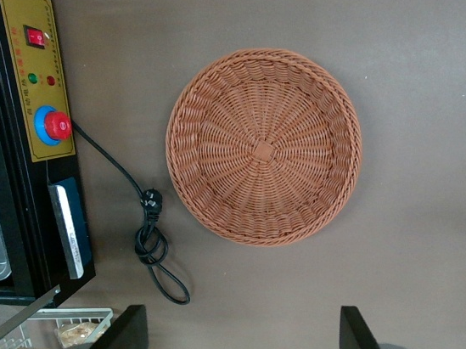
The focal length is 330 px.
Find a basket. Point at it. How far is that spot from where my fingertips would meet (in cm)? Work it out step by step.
Where the fingertips would meet: at (246, 311), depth ≈ 16.3 cm
Basket: at (263, 133), depth ≈ 51.7 cm
Ahead = object depth - fingertip depth = 51.7 - 16.3 = 35.4 cm
Right of the fingertips ≈ 0.1 cm
Down from the fingertips ≈ -16.5 cm
Straight-line distance = sqrt(ahead^2 + right^2 + down^2) = sqrt(35.4^2 + 0.1^2 + (-16.5)^2) = 39.1 cm
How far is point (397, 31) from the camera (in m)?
0.482
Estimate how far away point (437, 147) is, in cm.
52.2
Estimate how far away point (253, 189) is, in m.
0.546
